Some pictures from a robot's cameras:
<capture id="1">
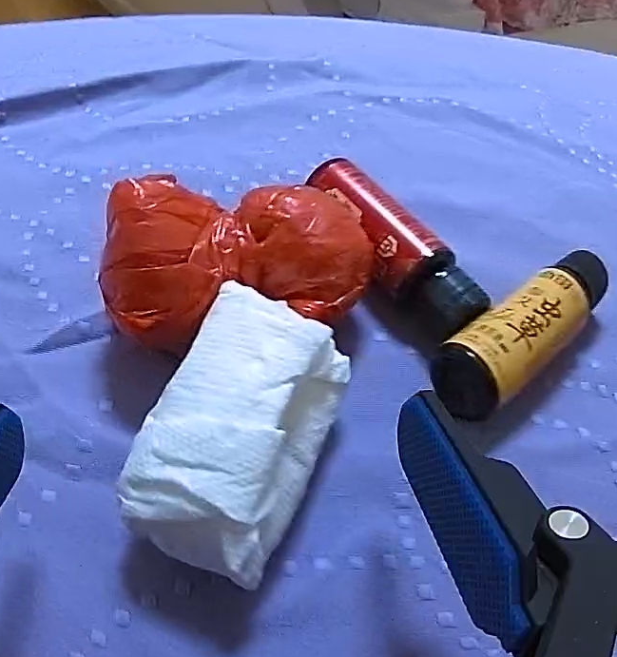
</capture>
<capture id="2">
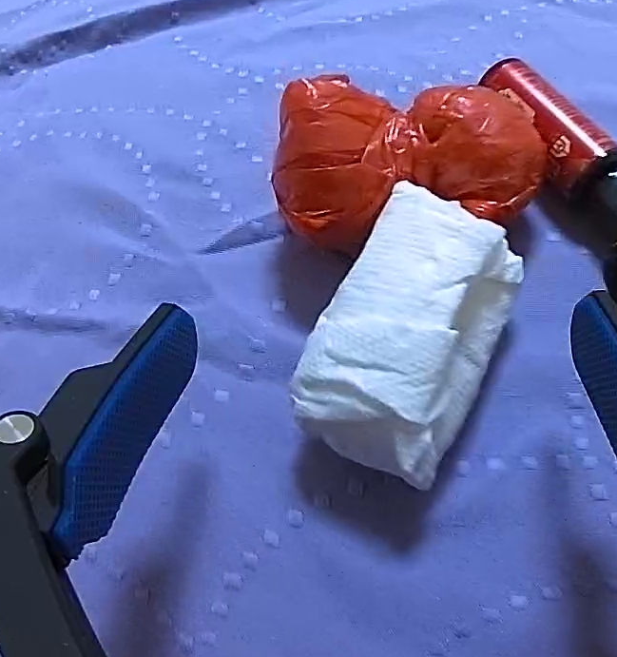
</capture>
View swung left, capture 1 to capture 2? yes
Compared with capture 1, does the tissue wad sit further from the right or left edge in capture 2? left
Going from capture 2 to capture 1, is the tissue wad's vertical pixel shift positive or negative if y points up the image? negative
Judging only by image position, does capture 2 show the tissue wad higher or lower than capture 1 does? higher
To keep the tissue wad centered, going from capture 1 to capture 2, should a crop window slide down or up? up
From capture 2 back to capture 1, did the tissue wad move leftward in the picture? yes
